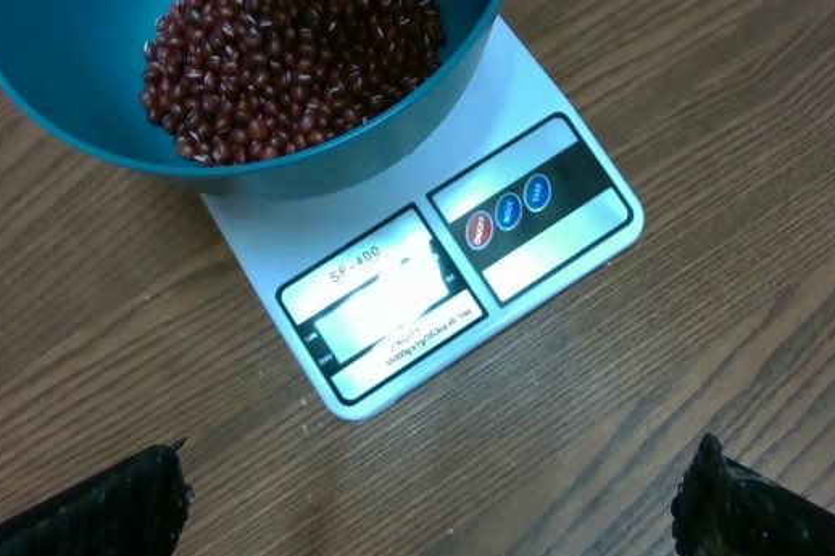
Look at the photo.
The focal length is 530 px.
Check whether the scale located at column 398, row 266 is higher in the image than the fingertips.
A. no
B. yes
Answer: B.
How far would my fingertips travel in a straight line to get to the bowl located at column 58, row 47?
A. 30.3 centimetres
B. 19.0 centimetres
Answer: B.
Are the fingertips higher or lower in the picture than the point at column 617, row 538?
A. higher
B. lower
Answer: A.
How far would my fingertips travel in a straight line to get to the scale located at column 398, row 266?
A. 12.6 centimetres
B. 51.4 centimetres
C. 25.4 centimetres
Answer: A.
